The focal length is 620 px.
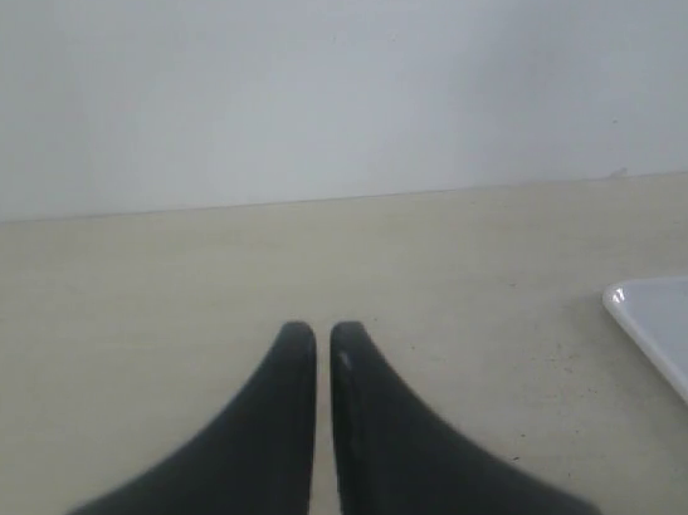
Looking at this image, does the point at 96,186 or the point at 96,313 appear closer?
the point at 96,313

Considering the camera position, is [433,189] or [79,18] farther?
[433,189]

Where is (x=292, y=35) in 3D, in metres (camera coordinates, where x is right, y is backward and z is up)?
(-0.049, -0.573, 0.209)

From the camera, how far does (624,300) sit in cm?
48.4

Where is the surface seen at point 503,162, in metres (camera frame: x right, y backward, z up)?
(0.170, -0.663, 0.102)

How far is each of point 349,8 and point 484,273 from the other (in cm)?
27.2

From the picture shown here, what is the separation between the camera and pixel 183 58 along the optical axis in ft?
1.880

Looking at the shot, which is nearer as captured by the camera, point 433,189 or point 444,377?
point 444,377

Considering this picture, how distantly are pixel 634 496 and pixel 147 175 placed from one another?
505 mm

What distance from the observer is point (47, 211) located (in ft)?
2.104

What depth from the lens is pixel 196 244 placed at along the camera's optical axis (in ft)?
1.922

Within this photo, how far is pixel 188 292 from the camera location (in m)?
0.512

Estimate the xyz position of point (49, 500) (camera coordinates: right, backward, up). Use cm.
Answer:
(-15.8, -33.7, -13.0)

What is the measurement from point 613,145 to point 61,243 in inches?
22.45

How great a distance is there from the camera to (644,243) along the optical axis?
1.890 feet

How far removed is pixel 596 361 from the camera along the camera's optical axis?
43.1 cm

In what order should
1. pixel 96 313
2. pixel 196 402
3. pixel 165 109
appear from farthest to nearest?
pixel 165 109 > pixel 96 313 > pixel 196 402

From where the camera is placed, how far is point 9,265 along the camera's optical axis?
0.555m

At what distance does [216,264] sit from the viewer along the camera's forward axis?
55.0 cm

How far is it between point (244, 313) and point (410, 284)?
0.139 meters

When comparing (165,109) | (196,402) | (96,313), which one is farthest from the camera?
(165,109)

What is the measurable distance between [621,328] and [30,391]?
41.3cm
